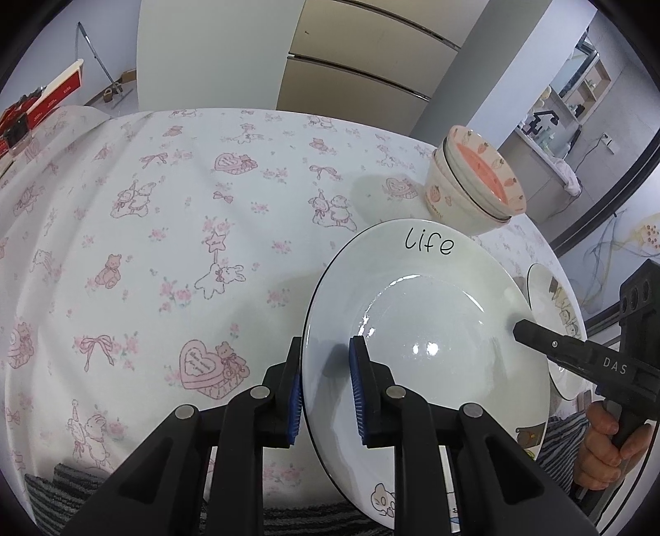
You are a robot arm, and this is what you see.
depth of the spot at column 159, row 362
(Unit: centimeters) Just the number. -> 12.7
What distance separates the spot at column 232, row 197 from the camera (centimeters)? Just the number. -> 20.6
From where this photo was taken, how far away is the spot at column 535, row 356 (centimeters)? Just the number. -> 15.0
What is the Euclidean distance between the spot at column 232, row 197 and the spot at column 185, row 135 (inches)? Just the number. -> 5.3
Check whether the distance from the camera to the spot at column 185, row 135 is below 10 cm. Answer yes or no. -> No
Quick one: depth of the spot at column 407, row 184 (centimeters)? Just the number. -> 30.1
